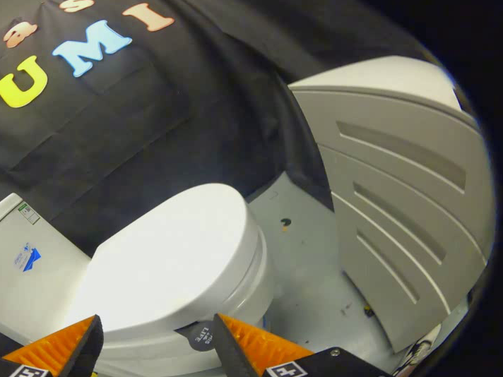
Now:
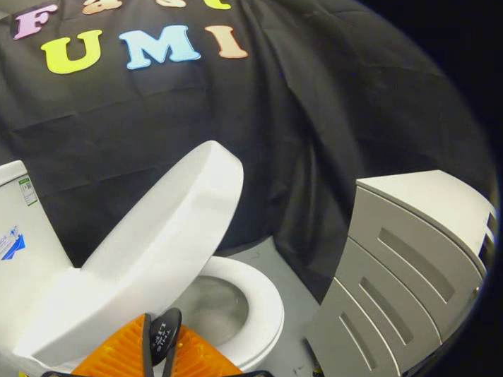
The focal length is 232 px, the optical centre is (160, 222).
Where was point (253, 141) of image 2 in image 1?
[222, 91]
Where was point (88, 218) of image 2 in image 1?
[104, 215]
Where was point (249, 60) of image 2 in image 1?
[178, 23]
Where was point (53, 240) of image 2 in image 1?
[66, 244]
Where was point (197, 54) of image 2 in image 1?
[128, 39]
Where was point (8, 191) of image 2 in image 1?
[11, 219]
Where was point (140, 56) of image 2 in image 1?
[81, 62]
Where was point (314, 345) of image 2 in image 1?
[353, 277]
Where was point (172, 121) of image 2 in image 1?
[137, 104]
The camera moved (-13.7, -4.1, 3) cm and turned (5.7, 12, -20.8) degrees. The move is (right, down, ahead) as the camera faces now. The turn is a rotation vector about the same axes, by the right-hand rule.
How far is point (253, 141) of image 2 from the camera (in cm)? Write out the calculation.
In image 1: (222, 91)
Lens distortion: too large to triangulate
Depth by eye ≈ 97.6 cm
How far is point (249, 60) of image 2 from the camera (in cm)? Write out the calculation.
In image 1: (178, 23)
Lens distortion: too large to triangulate
Depth by eye ≈ 79.6 cm
